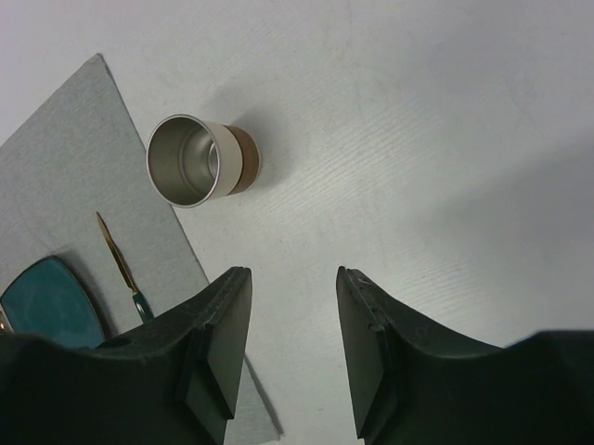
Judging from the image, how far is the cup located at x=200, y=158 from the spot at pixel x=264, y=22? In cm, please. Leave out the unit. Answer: 14.4
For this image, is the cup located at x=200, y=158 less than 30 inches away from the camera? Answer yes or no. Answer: Yes.
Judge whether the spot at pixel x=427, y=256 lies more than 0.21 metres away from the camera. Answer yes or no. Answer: Yes.
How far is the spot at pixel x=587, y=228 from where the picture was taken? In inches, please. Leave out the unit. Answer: 10.7
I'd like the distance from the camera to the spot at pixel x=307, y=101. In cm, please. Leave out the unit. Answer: 33.9
